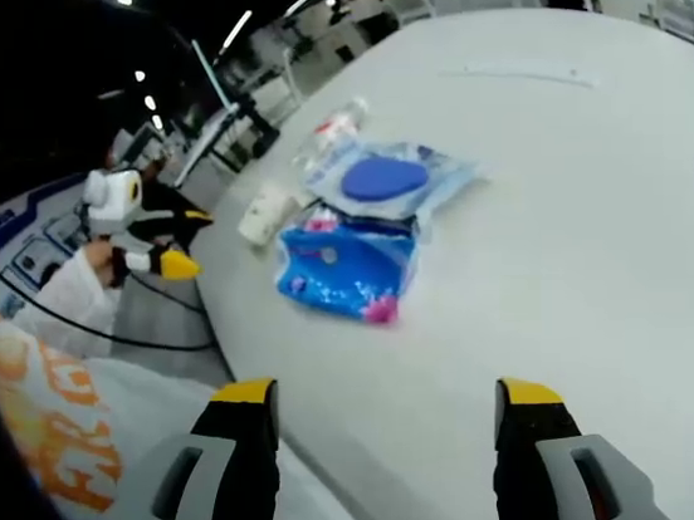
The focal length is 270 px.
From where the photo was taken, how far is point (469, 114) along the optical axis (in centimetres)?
27.6

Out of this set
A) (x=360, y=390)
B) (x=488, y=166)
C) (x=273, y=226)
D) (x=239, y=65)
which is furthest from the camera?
(x=239, y=65)

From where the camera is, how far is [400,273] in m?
0.208

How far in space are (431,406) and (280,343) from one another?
0.172 m

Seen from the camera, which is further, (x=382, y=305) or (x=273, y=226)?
(x=273, y=226)

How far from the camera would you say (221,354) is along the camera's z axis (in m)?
0.344

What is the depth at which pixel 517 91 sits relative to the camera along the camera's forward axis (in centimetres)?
25.0

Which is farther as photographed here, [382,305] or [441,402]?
[382,305]

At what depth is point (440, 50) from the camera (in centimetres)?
44.0

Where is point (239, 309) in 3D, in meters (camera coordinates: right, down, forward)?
(-0.152, 0.068, 0.349)

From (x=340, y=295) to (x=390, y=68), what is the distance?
571mm

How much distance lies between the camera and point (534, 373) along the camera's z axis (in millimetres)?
127

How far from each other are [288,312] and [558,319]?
0.840 ft

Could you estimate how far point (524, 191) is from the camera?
0.620ft

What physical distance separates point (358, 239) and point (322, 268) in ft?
0.161

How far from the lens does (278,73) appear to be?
3509 millimetres

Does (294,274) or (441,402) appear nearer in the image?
(441,402)

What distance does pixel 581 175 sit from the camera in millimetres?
158

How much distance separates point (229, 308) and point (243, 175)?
426 millimetres

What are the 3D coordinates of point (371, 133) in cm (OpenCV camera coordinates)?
(3.4, -19.5, 37.6)

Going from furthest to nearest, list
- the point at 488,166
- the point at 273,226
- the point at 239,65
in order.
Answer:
the point at 239,65
the point at 273,226
the point at 488,166

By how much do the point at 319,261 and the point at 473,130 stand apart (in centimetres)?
23.1

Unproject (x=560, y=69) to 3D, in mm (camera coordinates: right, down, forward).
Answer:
(306, -295, 221)
